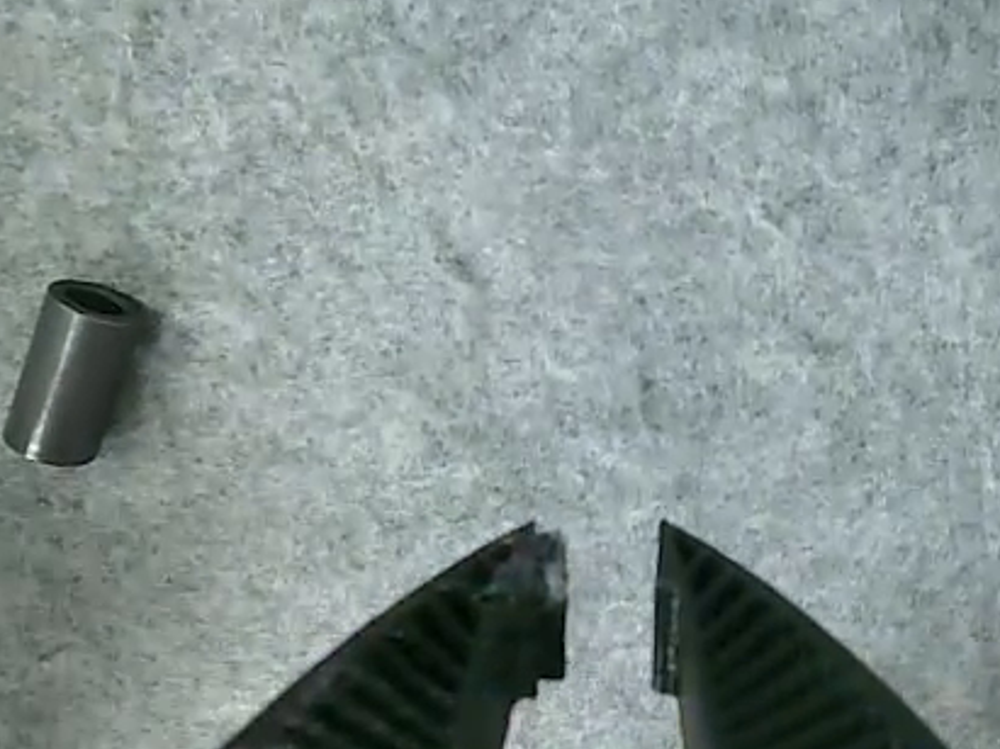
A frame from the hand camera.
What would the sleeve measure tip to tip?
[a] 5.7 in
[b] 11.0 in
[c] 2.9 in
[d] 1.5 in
[d]
